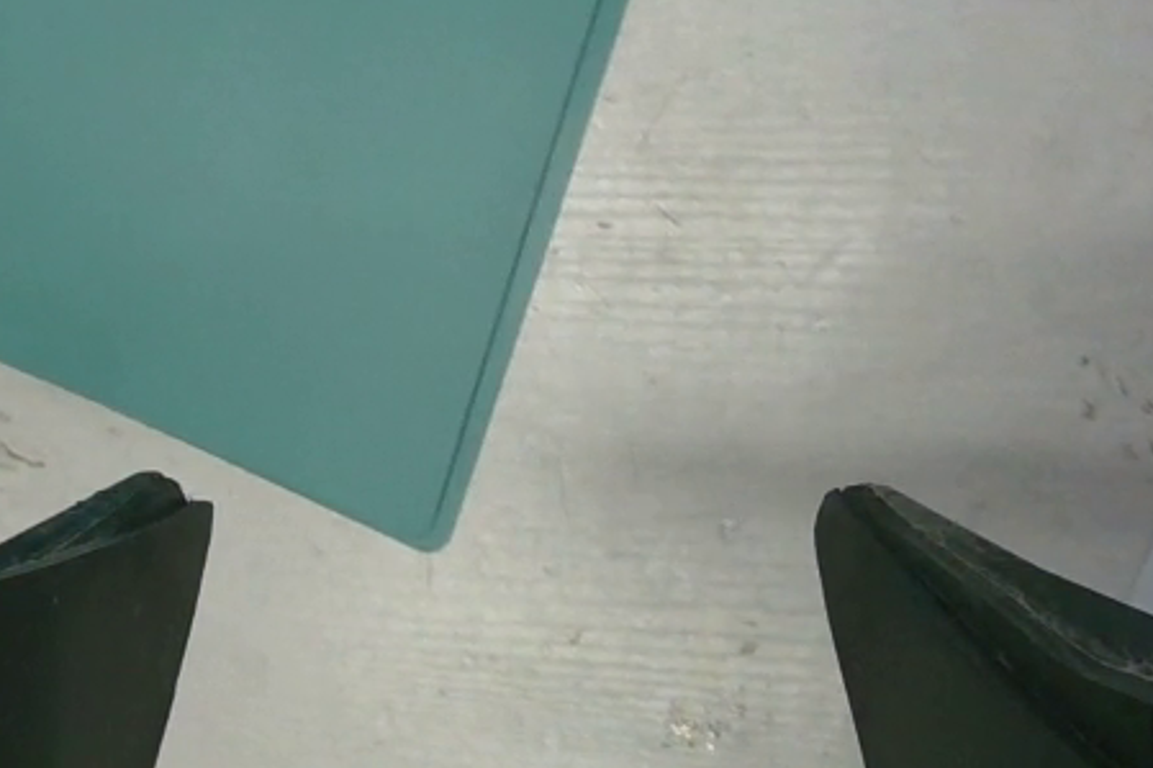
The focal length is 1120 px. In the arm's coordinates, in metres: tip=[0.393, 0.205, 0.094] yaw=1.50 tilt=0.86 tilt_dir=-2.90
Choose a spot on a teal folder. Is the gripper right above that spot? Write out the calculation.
Teal folder: pixel (147, 16)
Going straight down, the gripper lands at: (650, 425)
Offset right in the image ≈ -0.120 m
Offset up in the image ≈ 0.092 m
Image right, in the arm's axes = (cos(yaw), sin(yaw)) = (cos(1.50), sin(1.50)) = (0.071, 0.997)
Image up, in the arm's axes = (-sin(yaw), cos(yaw)) = (-0.997, 0.071)
Move = offset right × image right + offset up × image up = -0.120 × (0.071, 0.997) + 0.092 × (-0.997, 0.071) = (-0.100, -0.113) m
Goal = tip + move = (0.393, 0.205) + (-0.100, -0.113) = (0.293, 0.092) m
Length of the move = √((-0.100)² + (-0.113)²) = 0.151 m
Lined up (within 0.02 m)? 0.151 ≥ 0.02, so no
